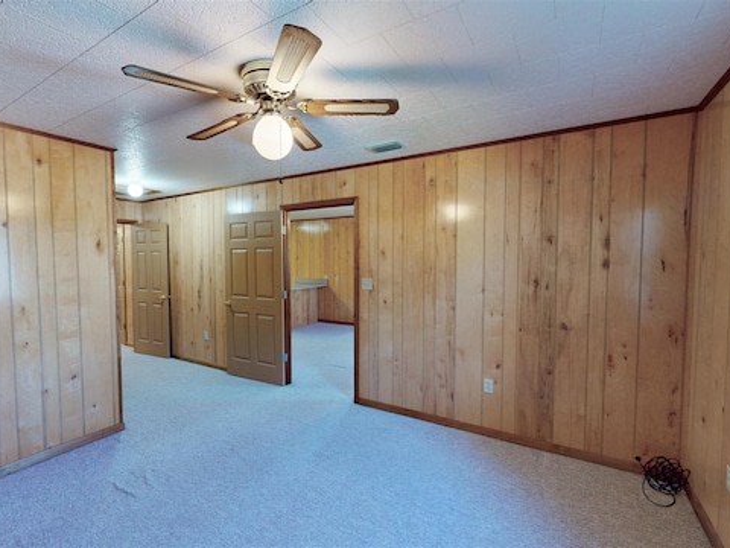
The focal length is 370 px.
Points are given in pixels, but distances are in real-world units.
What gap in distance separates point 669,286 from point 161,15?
305cm

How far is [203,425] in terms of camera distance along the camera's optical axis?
3054mm

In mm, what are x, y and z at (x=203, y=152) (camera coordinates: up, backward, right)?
(995, -2969, -1346)

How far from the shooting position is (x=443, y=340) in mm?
3219

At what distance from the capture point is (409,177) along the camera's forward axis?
10.8 feet

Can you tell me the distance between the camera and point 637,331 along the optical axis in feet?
8.48

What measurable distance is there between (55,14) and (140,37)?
268 millimetres

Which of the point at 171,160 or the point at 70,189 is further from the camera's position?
the point at 171,160

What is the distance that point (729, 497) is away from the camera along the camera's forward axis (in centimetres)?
180

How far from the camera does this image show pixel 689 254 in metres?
2.43

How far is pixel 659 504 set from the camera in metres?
2.26

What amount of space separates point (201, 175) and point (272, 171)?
785 millimetres

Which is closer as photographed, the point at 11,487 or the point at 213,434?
the point at 11,487

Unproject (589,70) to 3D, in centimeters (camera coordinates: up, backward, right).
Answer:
(96, -186, 105)

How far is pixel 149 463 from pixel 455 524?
6.62ft

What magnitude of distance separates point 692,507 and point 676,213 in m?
1.69

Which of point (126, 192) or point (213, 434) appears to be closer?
point (213, 434)

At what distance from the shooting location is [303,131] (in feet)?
6.15

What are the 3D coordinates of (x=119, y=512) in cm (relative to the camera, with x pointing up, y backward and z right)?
(-133, -197, -138)

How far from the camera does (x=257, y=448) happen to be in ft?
8.88

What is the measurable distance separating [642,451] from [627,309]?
92cm

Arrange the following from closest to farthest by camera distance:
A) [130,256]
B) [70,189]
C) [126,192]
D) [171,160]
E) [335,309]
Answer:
[70,189], [171,160], [126,192], [130,256], [335,309]

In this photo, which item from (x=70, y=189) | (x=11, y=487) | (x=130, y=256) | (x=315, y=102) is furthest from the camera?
(x=130, y=256)
